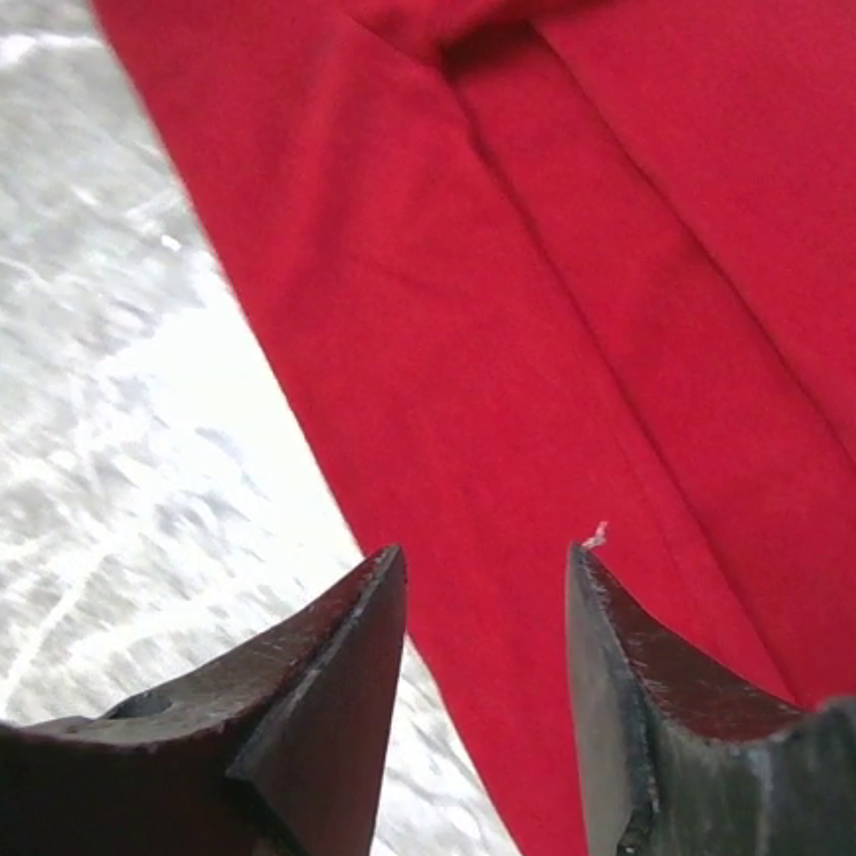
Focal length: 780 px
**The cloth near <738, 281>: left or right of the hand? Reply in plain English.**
It's right for the cloth near <738, 281>.

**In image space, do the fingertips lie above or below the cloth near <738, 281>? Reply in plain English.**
In the photo, the fingertips are below the cloth near <738, 281>.

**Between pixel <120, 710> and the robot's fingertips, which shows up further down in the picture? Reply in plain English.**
In the picture, pixel <120, 710> appears further down.

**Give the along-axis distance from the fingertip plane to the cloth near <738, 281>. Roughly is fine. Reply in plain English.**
128 mm more.

